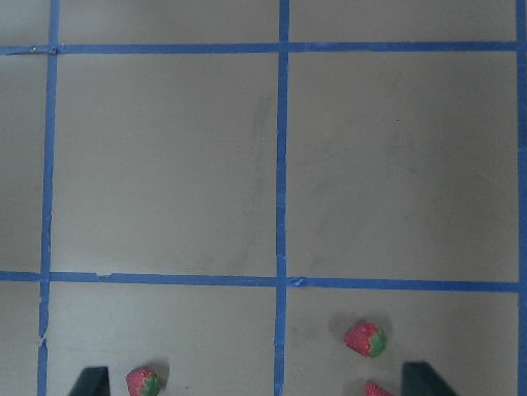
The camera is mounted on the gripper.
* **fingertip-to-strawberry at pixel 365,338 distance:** 326 mm
